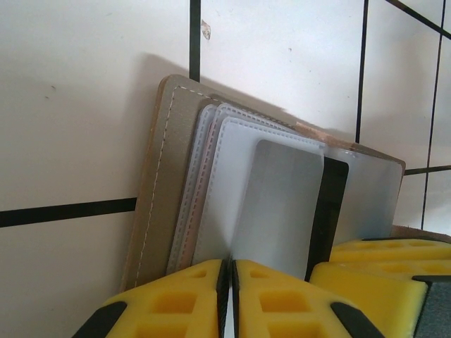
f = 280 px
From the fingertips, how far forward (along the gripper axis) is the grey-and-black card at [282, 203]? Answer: 0.8 in.
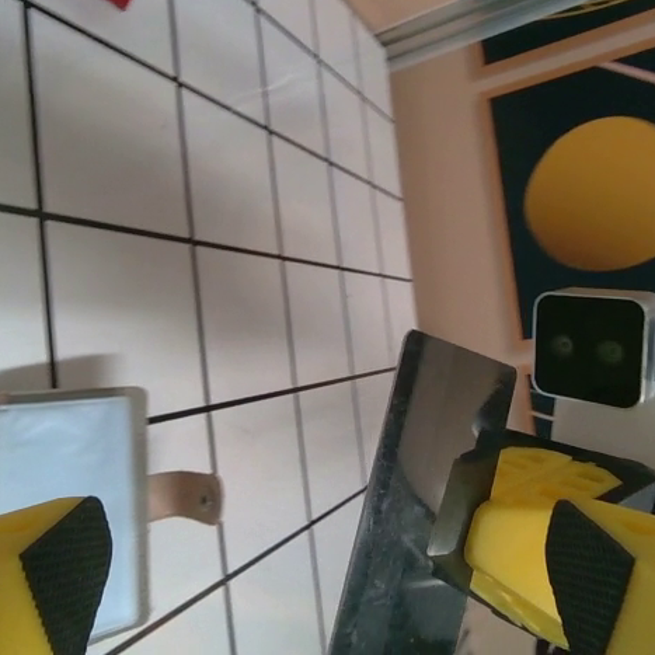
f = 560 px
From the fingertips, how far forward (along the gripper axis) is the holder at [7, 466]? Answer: 3.6 in.
